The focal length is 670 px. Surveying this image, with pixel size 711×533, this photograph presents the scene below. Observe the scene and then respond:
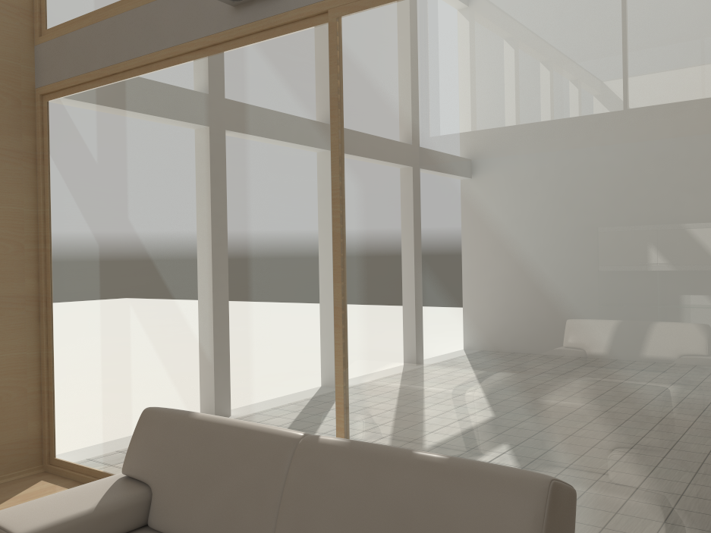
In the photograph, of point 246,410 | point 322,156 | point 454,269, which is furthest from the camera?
point 246,410

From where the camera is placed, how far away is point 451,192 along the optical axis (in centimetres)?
285

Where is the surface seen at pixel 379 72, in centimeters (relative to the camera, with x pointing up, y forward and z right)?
(88, 305, 11)

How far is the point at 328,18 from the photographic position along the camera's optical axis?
3213mm

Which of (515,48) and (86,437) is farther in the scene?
(86,437)

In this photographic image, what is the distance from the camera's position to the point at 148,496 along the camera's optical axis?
8.60ft

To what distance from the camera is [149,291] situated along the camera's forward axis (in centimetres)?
409

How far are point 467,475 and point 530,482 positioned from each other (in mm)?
184

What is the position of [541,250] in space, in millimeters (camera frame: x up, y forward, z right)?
(62, 2622, 726)

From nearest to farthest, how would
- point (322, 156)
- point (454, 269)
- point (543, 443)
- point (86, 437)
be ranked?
point (543, 443), point (454, 269), point (322, 156), point (86, 437)

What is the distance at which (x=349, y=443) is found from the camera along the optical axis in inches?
87.7

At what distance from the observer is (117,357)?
169 inches

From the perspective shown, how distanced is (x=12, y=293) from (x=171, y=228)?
1481 millimetres

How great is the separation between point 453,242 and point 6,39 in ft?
11.8

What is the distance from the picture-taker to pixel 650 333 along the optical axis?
7.84 feet

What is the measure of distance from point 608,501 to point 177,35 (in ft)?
10.6

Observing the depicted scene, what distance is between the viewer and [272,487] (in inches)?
89.9

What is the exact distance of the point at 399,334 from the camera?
119 inches

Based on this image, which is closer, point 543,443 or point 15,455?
point 543,443

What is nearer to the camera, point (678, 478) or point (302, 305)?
point (678, 478)

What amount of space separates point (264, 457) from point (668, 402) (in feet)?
4.70

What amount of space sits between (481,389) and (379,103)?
1344 mm

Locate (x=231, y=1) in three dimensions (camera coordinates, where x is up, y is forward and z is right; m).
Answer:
(1.38, 3.51, -0.65)
